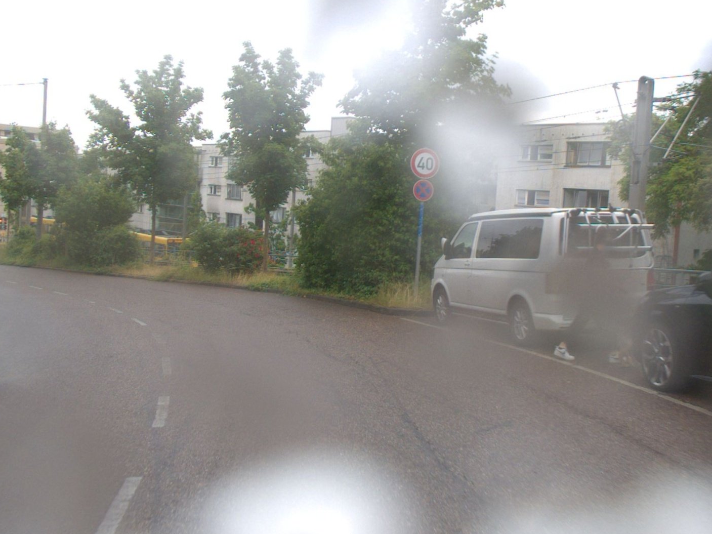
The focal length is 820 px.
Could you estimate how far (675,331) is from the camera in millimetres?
8391

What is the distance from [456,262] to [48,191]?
31459 mm

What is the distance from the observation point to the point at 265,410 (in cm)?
785

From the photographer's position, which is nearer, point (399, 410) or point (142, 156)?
point (399, 410)

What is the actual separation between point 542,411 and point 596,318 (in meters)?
3.11

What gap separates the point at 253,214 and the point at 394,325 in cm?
6582

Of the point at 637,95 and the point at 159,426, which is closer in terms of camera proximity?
the point at 159,426

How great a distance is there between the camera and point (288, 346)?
41.0 ft

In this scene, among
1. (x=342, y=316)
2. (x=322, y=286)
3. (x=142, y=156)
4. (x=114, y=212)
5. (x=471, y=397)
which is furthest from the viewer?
(x=114, y=212)

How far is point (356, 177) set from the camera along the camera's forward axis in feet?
62.4

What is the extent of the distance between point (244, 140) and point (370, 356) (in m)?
15.3

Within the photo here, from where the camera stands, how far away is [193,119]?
1240 inches

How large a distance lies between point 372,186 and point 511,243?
6946mm

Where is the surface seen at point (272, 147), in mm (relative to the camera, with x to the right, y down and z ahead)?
(-2501, -3418, 24618)

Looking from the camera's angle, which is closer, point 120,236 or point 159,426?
point 159,426

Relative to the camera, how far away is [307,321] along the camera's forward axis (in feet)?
52.6

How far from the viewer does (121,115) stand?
31105 millimetres

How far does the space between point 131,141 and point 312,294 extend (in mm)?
14076

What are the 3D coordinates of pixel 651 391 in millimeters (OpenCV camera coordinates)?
(3086, 1238, 8393)

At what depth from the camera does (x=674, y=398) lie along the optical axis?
317 inches

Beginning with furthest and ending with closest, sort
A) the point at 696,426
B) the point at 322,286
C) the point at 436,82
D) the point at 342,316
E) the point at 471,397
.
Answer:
1. the point at 322,286
2. the point at 436,82
3. the point at 342,316
4. the point at 471,397
5. the point at 696,426

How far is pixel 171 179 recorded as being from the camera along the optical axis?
105ft

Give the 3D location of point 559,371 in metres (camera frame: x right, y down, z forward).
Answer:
(2.43, 1.19, 9.64)
